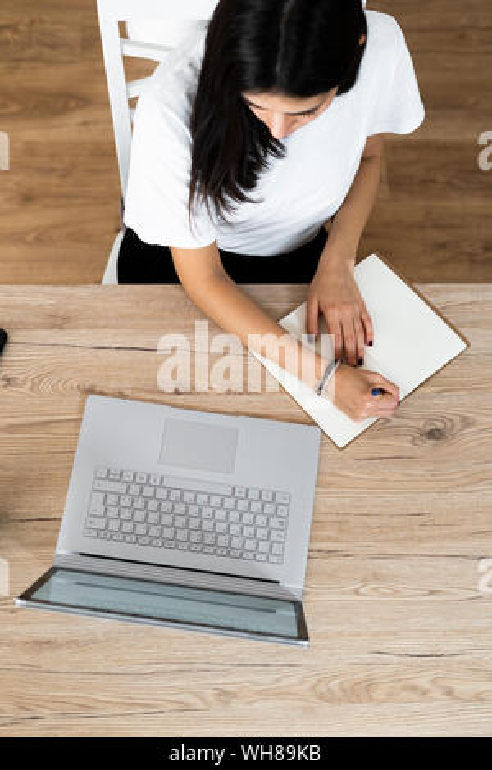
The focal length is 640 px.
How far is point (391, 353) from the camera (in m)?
0.98
